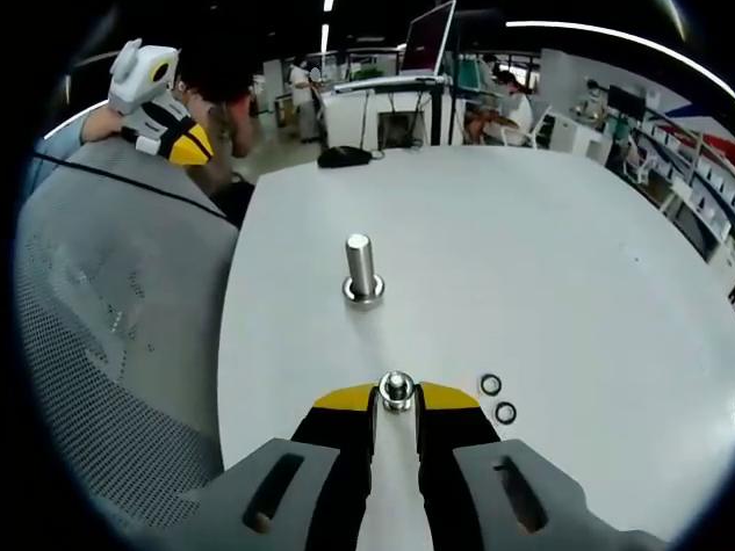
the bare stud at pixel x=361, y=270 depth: 19 centimeters
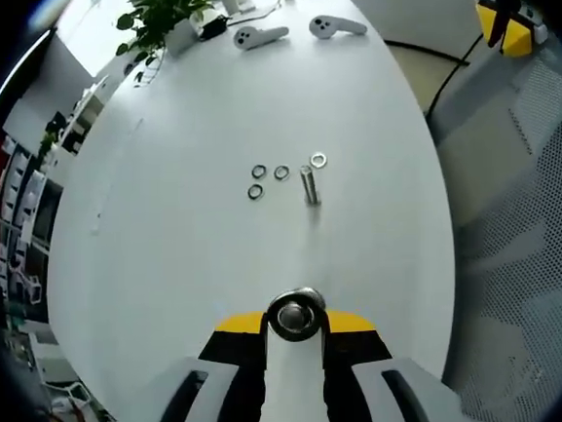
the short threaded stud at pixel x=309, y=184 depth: 17 centimeters
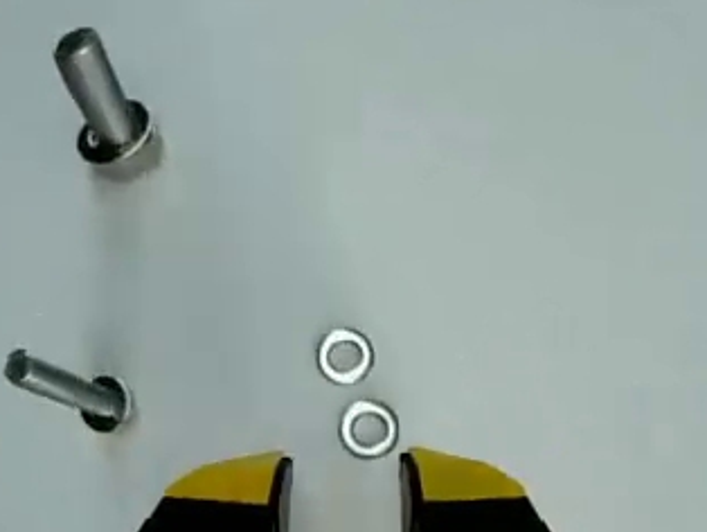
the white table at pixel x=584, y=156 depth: 21 centimeters
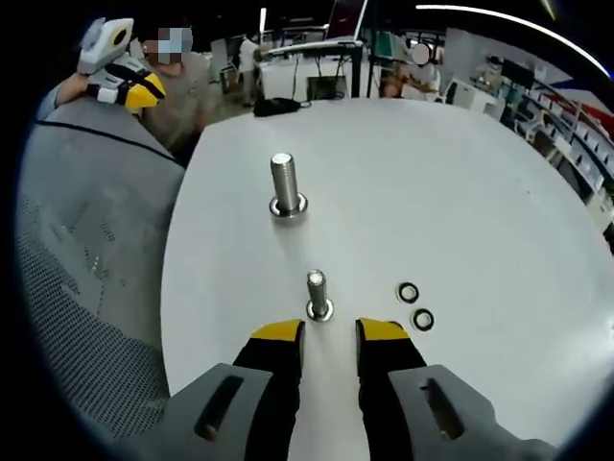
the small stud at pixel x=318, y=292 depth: 10 centimeters
